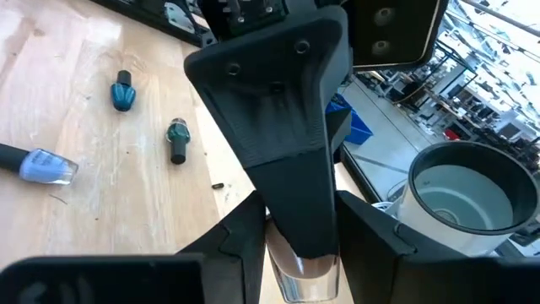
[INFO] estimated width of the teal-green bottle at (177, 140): 2.3 cm
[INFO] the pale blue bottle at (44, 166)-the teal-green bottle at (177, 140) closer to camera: the pale blue bottle
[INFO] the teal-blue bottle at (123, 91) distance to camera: 30.2 cm
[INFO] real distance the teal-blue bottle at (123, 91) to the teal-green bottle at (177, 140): 8.3 cm
